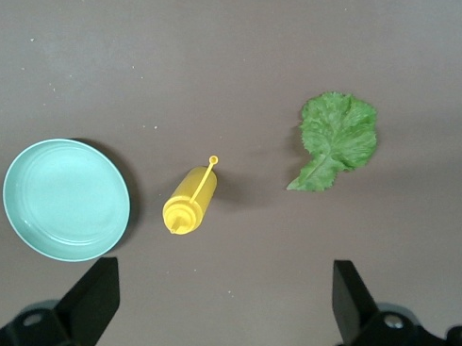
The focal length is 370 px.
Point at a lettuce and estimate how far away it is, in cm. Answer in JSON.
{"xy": [338, 140], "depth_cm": 54.0}
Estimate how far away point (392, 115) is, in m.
0.540
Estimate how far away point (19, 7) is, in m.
0.532
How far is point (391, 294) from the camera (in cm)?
58.9
